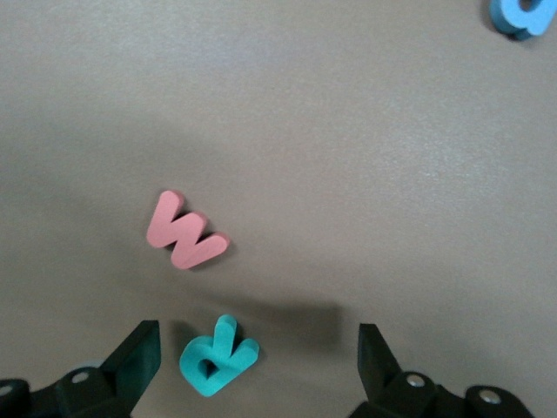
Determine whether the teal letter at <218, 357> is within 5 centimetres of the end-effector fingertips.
yes
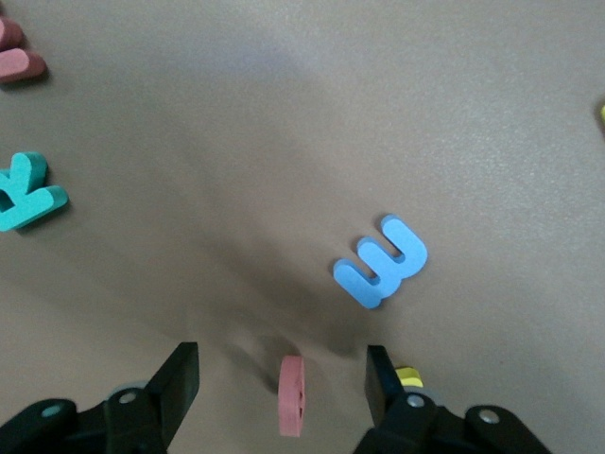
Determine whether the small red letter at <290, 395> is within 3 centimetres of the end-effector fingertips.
yes
